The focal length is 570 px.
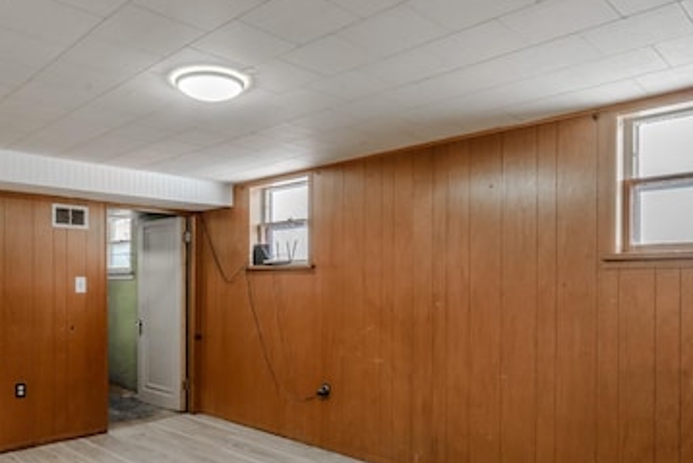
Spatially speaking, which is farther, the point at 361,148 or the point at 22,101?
the point at 361,148

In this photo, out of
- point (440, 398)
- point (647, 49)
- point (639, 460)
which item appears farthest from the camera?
point (440, 398)

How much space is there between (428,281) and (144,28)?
8.46 ft

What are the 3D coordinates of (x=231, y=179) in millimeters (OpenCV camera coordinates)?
(-1121, -486, 5402)

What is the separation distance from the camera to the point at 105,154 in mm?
4289

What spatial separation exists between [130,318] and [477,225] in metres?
4.93

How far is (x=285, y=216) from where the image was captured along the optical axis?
17.4 feet

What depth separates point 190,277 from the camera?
5.92 metres

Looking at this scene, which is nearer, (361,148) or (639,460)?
(639,460)

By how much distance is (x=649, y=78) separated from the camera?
2.98 metres

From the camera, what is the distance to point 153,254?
6.28 m

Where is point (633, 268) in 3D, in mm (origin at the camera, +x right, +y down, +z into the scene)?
(1578, 217, 3256)

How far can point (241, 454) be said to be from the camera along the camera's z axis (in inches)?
175

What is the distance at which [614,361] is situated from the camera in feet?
10.7

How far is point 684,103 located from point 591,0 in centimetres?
131

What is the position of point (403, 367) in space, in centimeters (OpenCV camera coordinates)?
(41, 102, 419)

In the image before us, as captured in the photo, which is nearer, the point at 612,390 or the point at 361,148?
the point at 612,390

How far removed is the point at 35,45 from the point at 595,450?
3555mm

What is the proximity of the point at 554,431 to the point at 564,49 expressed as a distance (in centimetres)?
218

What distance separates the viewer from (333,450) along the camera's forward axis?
4.57m

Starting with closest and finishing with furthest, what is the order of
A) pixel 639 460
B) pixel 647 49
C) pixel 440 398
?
1. pixel 647 49
2. pixel 639 460
3. pixel 440 398

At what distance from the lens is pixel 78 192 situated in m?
4.67

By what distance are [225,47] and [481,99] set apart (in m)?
1.47
